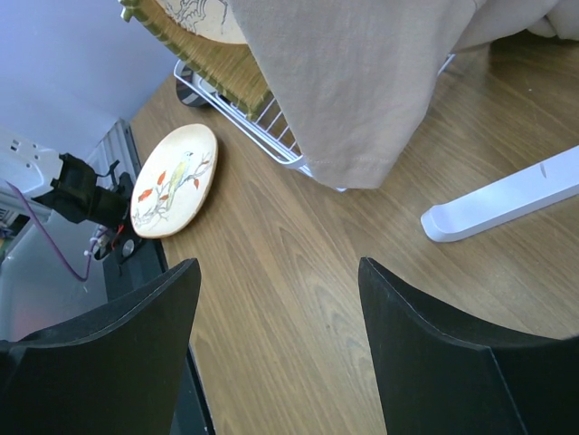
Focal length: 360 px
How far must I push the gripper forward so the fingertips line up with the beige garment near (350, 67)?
Along the gripper's pointing direction, the beige garment near (350, 67) lies ahead of the fingertips by 0.102 m.
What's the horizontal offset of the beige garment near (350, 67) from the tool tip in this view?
Measured sideways from the fingers, the position of the beige garment near (350, 67) is 0.038 m to the right.
